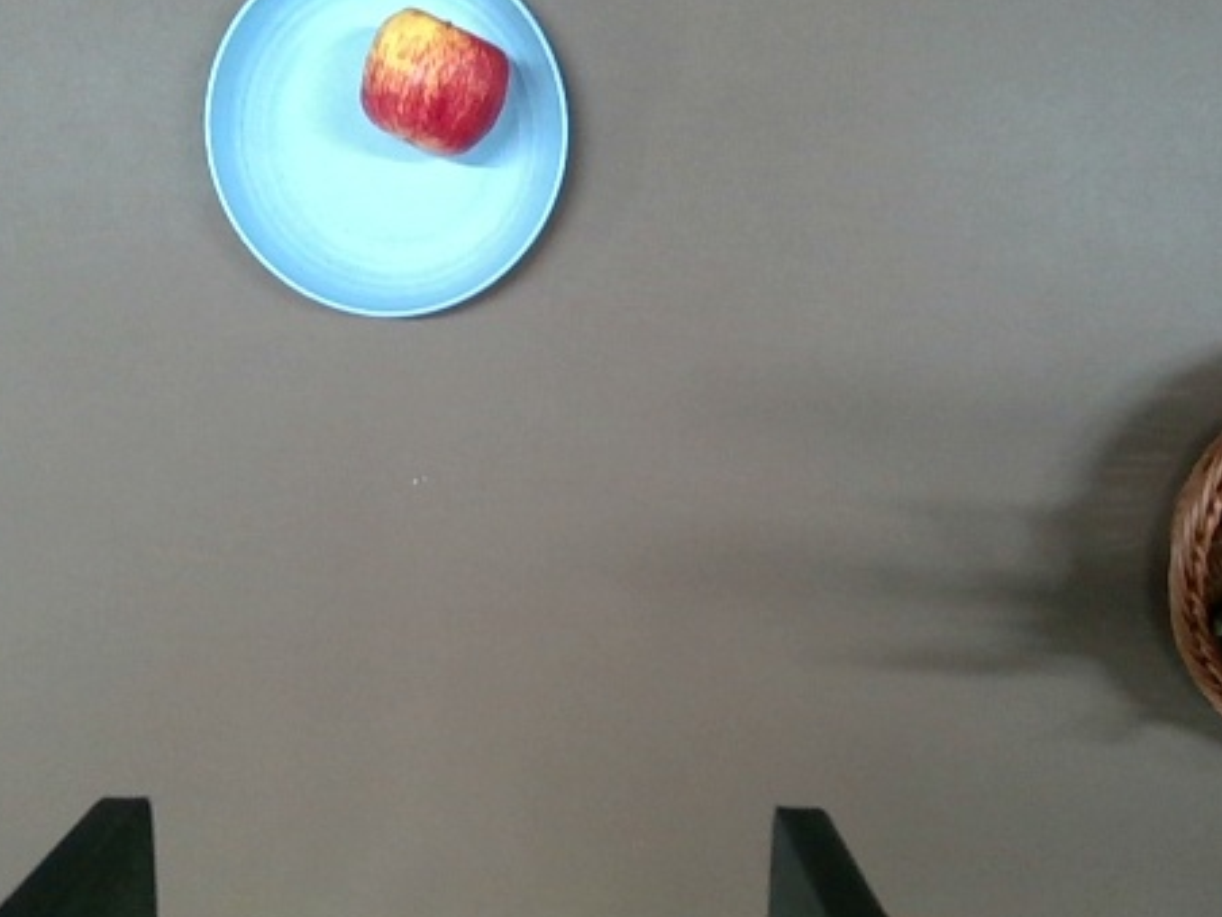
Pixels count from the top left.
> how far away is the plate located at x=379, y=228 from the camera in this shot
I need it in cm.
59.7 cm
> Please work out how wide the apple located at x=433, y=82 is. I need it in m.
0.071 m
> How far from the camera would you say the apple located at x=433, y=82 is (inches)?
20.4 in
